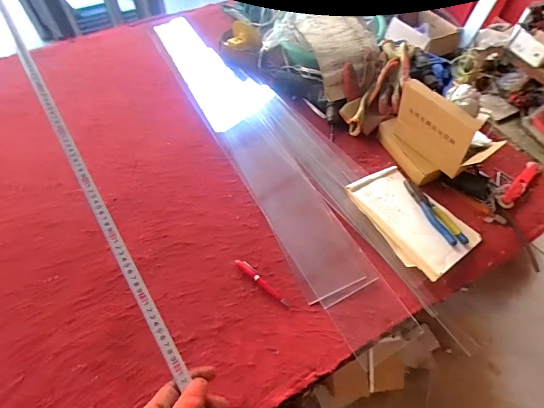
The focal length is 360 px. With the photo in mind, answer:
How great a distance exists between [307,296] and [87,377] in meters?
0.396

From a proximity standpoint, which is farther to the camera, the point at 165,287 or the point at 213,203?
the point at 213,203

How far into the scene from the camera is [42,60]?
1077 millimetres

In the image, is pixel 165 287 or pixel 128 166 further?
pixel 128 166

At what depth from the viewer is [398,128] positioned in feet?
2.765

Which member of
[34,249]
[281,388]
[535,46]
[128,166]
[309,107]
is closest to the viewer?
[281,388]

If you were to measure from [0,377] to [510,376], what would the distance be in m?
1.511

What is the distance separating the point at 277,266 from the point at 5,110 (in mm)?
898

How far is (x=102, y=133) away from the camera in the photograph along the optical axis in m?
0.967

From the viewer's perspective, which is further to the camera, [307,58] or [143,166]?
[307,58]

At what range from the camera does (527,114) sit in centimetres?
212.7

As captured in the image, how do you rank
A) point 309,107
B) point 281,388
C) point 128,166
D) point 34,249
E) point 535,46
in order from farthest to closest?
point 535,46 → point 309,107 → point 128,166 → point 34,249 → point 281,388

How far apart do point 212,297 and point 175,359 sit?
8.84 inches

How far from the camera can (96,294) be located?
69.9 cm

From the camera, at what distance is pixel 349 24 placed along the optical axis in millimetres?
996

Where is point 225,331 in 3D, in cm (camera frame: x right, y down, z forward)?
(-8.2, 22.8, 64.6)

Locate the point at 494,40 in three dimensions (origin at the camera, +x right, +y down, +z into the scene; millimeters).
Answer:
(1294, -948, 2012)

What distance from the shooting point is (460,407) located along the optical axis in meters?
1.251

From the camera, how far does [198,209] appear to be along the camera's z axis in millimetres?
805

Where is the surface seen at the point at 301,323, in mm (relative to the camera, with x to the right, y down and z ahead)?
(56, 220, 655)

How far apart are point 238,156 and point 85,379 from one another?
549mm

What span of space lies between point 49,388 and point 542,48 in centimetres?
242.0

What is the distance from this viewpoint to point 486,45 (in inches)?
80.24
